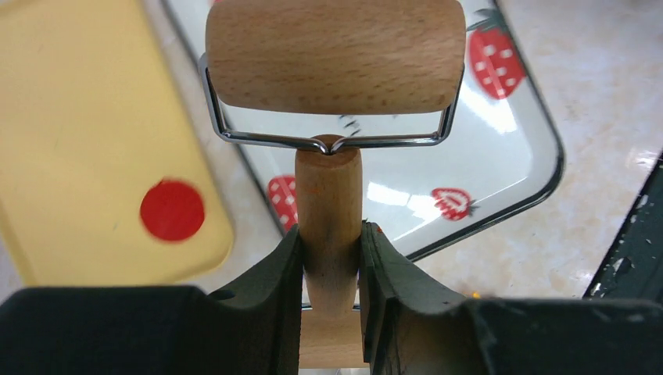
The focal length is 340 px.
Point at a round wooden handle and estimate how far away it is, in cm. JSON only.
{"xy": [327, 173], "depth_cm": 10.4}
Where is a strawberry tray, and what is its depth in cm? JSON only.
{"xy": [445, 189], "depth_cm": 32.1}
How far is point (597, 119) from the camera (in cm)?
31.3
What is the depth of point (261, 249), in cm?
33.6
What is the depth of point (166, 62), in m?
0.324
